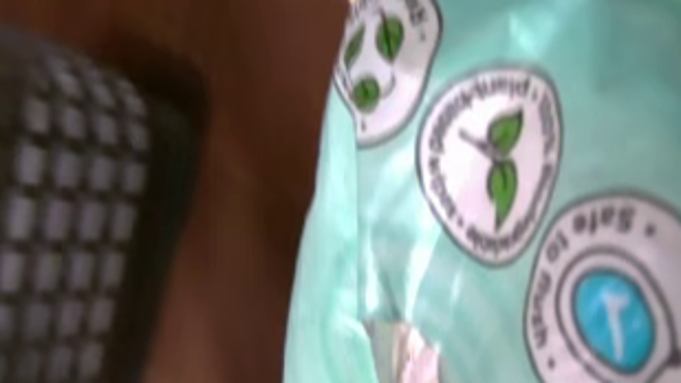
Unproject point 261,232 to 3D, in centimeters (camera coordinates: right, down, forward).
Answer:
(-5.1, 2.8, 49.9)

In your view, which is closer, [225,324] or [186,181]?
[225,324]

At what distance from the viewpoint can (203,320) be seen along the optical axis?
0.541 metres

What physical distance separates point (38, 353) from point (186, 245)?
0.397ft

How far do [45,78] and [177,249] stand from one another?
6.01 inches

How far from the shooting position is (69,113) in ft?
1.607

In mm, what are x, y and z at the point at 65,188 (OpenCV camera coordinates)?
(-170, 0, 495)

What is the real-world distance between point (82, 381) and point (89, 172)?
0.162 m

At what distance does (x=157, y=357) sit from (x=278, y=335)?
15.1cm

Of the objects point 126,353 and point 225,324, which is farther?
point 126,353

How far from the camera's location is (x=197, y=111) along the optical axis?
22.60 inches

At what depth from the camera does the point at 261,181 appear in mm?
504

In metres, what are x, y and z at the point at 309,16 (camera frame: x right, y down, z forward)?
(-0.017, -0.112, 0.485)

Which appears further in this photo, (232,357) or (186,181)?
(186,181)

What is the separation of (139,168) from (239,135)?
70 millimetres

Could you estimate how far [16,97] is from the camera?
0.467 metres

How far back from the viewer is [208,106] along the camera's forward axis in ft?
1.843

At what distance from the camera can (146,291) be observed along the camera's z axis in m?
0.572

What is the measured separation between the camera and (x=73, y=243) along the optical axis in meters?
0.510

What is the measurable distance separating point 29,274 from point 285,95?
7.83 inches

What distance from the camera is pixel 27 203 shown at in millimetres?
482
